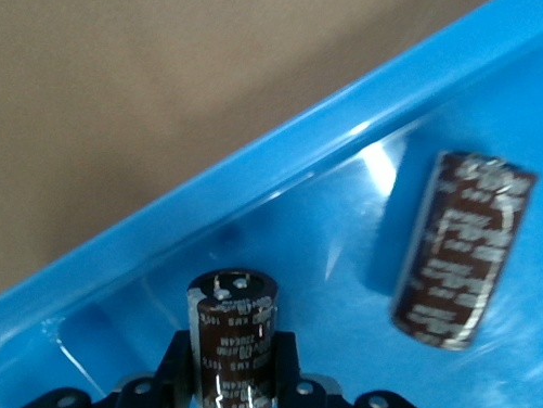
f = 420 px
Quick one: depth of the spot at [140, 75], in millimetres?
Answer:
Somewhere near 136 mm.
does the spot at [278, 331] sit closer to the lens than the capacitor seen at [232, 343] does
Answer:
no
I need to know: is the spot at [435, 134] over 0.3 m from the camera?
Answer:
no
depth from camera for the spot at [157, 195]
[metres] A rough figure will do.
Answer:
Maybe 0.15 m.
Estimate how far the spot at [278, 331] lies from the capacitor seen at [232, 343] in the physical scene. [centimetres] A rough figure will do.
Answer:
Looks like 3 cm.
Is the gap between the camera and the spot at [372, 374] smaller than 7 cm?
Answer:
no
